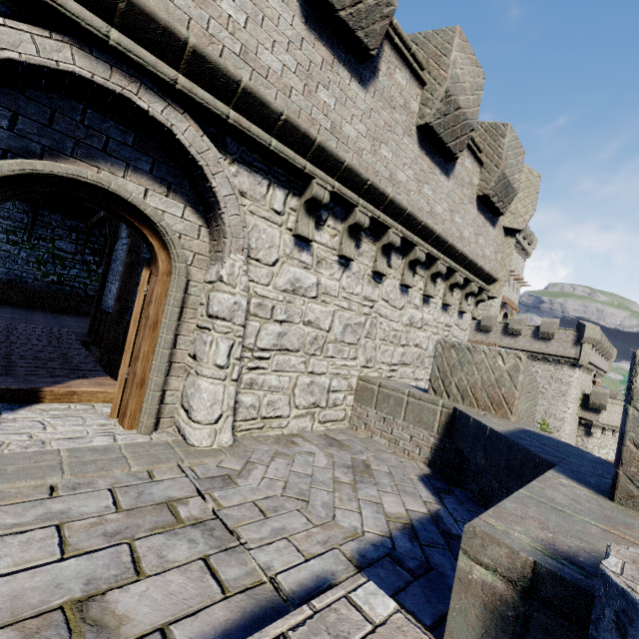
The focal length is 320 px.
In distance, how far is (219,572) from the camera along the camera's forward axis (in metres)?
2.20

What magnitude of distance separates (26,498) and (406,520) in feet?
11.1

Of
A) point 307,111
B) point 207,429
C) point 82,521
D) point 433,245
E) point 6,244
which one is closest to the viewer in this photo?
point 82,521

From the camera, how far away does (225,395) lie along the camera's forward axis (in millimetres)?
4133

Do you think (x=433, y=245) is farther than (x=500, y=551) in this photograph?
Yes

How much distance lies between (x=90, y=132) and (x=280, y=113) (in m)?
2.14

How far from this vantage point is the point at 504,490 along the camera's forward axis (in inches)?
144

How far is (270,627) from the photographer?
130cm

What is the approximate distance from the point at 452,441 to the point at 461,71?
6.63 meters

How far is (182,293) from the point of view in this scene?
4133mm

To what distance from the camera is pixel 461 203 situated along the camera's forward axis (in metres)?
7.66

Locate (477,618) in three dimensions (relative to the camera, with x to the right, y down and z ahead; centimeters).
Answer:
(64, 120, 129)

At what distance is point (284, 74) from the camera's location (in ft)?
13.4

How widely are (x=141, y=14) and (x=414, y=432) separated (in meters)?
6.19

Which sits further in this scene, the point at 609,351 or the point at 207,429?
the point at 609,351

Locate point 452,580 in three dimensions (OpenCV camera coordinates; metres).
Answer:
(1.06, 2.07, 2.54)

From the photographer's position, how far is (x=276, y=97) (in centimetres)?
404

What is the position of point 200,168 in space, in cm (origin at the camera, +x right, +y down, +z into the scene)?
(-142, -180, 380)

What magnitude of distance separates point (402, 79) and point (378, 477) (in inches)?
258

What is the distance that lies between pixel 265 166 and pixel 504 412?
4916mm

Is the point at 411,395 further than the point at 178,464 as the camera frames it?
Yes

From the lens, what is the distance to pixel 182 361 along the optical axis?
4.36 meters

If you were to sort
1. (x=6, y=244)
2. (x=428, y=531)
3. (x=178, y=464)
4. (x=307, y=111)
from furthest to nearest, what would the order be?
(x=6, y=244) → (x=307, y=111) → (x=178, y=464) → (x=428, y=531)
